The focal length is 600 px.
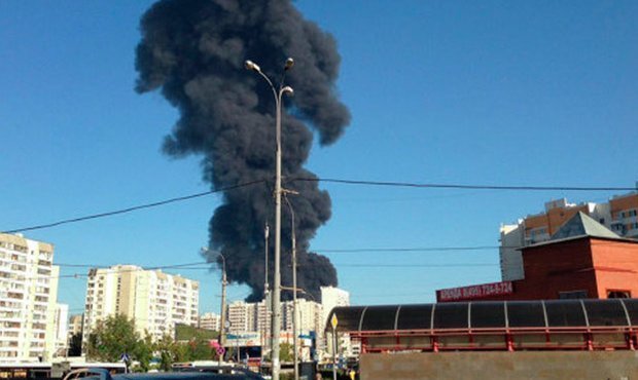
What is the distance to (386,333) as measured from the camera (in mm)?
23562

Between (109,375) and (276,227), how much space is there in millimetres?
13894

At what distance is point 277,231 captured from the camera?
1869cm

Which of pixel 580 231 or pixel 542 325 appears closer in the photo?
pixel 542 325

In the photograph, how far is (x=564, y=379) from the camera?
2112 centimetres

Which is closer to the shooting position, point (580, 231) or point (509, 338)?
point (509, 338)

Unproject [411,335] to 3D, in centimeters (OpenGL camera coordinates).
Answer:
(360, -569, -2347)

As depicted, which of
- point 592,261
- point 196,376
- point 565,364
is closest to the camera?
point 196,376

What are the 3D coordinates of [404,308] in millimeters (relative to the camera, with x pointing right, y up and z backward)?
(3502, -4844, -24469)

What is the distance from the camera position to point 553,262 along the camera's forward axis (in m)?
31.8

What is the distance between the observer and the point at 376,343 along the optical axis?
2398 centimetres

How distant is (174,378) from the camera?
4.62 meters

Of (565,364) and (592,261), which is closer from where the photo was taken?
(565,364)

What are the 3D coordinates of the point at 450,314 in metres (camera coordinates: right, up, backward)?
(5.09, -4.85, -23.30)

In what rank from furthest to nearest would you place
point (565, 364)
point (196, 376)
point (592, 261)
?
1. point (592, 261)
2. point (565, 364)
3. point (196, 376)

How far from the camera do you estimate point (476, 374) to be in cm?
2206

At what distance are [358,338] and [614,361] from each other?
942cm

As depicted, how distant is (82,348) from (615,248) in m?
67.6

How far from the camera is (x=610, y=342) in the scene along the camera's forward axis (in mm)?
21766

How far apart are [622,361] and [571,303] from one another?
262 cm

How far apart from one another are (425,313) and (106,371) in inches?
788

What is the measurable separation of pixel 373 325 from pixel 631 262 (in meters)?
15.7

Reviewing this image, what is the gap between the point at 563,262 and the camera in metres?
31.3
